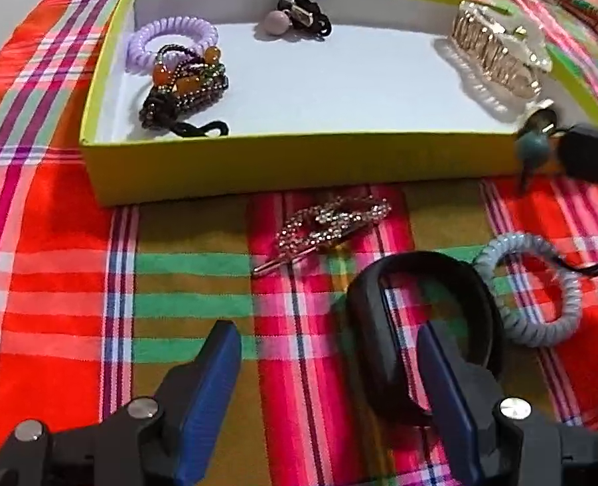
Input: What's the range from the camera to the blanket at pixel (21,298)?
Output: Depth: 122 mm.
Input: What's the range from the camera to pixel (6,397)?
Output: Depth: 103 mm.
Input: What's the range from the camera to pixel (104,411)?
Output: Depth: 110 mm.
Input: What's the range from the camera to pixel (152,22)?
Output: Depth: 213 mm.
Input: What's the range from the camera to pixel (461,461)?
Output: Depth: 71 mm.
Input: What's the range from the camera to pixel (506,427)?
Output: Depth: 69 mm.
